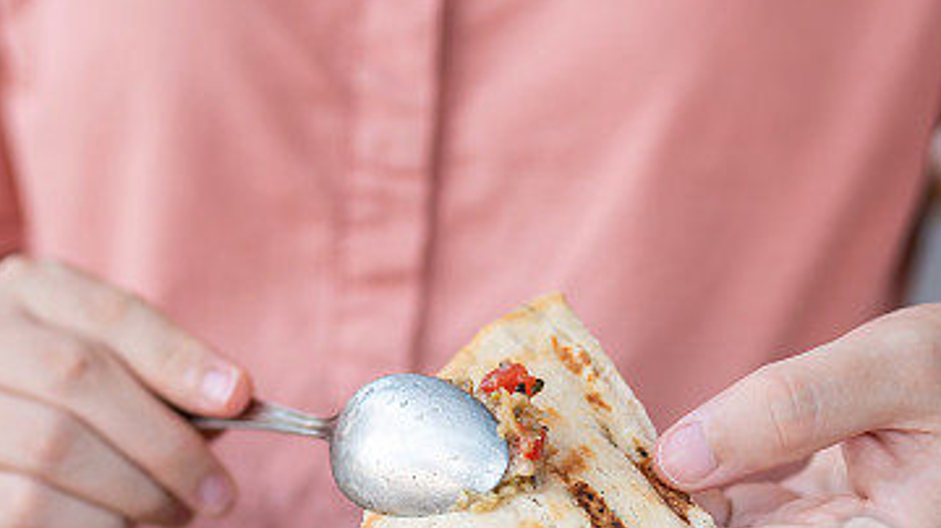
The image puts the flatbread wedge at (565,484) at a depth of 61.6 centimetres.
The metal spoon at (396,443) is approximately 3.6 centimetres in width.
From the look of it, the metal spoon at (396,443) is 62.0 centimetres from the camera.
